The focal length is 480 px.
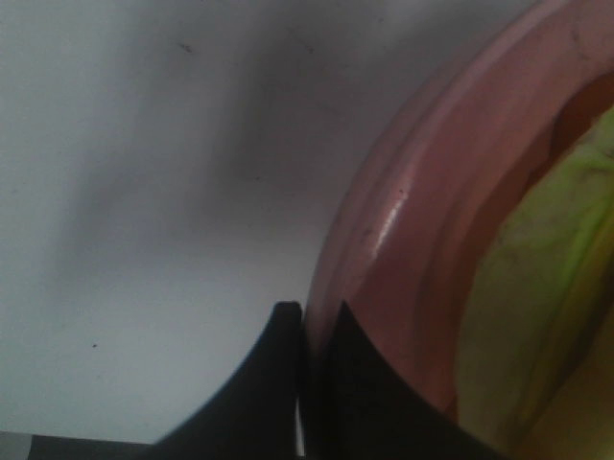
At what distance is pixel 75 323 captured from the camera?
0.602 feet

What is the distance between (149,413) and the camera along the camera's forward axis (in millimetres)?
209

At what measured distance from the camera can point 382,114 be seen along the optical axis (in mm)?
202

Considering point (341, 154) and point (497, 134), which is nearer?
point (497, 134)

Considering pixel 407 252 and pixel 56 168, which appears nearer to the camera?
pixel 407 252

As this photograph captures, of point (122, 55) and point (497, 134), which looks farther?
point (122, 55)

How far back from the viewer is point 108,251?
17.9cm

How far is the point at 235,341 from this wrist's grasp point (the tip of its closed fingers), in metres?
0.101

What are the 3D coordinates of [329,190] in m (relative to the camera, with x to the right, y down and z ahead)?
(0.010, -0.009, 0.204)

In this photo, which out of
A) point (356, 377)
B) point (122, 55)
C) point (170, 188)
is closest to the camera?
point (356, 377)

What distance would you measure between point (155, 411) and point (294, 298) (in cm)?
7.7

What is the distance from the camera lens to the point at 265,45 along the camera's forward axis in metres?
0.175

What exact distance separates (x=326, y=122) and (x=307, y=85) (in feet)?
0.055

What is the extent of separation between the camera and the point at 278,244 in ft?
0.670

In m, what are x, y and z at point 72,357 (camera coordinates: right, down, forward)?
(-0.091, 0.057, 0.188)

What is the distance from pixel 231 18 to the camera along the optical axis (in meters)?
0.167

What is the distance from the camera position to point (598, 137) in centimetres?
11.9

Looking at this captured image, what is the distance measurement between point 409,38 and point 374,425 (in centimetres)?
16.5

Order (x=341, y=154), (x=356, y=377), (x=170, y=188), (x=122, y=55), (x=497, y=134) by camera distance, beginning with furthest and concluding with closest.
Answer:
(x=341, y=154) > (x=170, y=188) > (x=122, y=55) > (x=497, y=134) > (x=356, y=377)

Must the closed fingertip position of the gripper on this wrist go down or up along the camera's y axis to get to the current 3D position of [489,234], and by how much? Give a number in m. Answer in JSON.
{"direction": "up", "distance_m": 0.025}

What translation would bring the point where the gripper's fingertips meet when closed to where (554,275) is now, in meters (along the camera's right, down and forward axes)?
(0.062, -0.015, 0.002)

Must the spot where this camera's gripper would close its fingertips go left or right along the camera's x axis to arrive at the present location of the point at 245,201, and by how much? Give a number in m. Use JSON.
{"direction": "left", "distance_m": 0.025}

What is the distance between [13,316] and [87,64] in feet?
0.309

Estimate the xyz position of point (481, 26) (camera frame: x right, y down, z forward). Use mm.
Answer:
(74, -79, 205)

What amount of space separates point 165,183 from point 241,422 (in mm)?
125

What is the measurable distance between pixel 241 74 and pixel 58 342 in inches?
4.83

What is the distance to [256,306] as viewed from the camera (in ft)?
0.690
